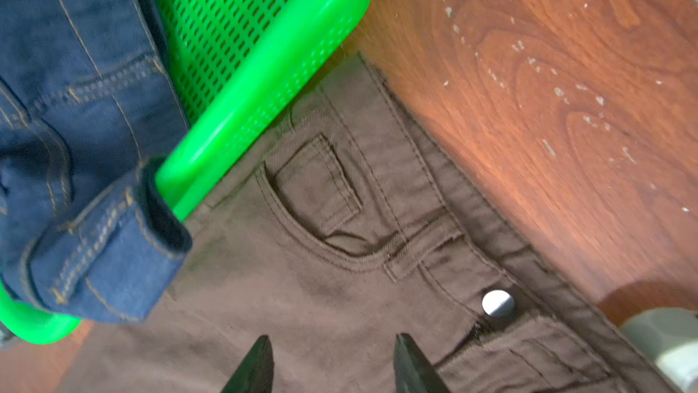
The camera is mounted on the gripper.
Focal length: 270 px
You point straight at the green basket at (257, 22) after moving 2.3 in to the left and 4.2 in up.
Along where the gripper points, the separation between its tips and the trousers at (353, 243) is 3.9 in.
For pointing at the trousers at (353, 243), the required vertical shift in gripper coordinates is down.
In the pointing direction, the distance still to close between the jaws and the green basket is 6.0 in.
